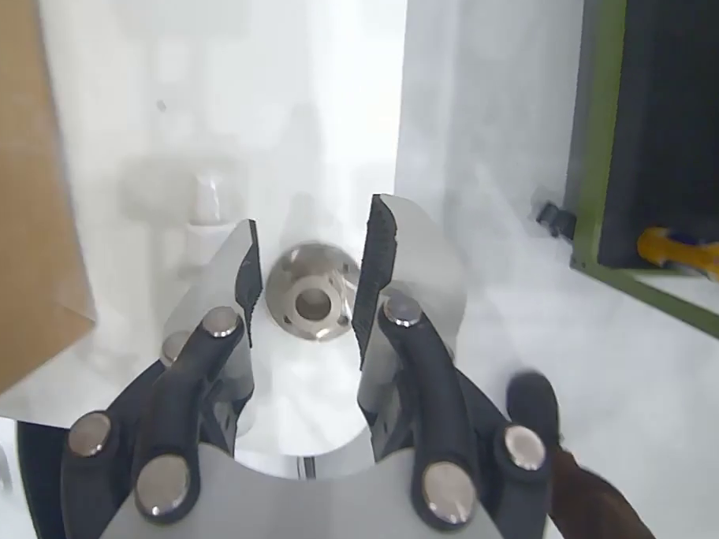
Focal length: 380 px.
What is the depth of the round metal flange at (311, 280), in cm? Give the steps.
True size ≈ 5.2 cm
Endpoints: (303, 338), (318, 242)
Apparent size = √((318 - 303)² + (338 - 242)²) = 97 px
Distance from the camera = focal length · true size / apparent size = 380 · 5.2 / 97 = 20.4 cm
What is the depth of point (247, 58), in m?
0.20
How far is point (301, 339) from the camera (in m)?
0.21
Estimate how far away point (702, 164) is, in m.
0.63
